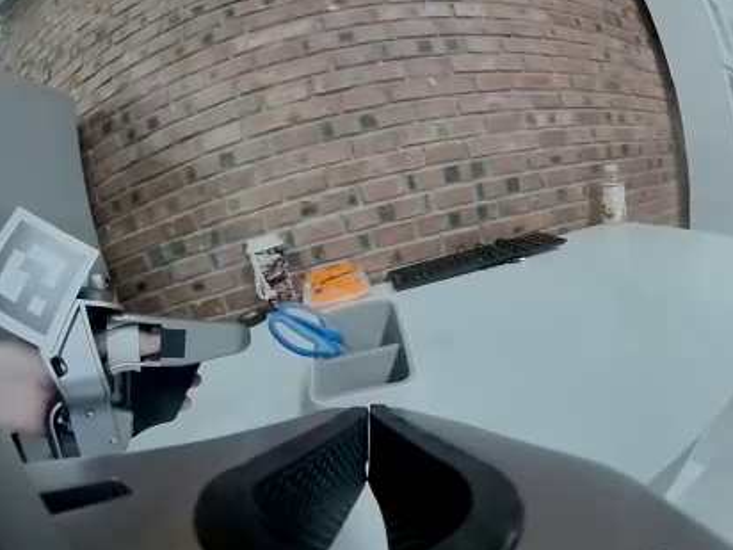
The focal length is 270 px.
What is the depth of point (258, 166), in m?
0.606
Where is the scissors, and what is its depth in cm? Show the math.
Position in the image: (299, 321)
Opposite edges: (275, 312), (338, 354)
Size in pixels = sqrt((338 - 275)^2 + (354 - 312)^2) = 76 px
Real size: about 7.6 cm
Distance = focal length * real size / size in pixels = 270 * 7.6 / 76 = 27.0 cm
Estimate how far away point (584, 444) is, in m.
0.152
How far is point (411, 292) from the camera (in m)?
0.559
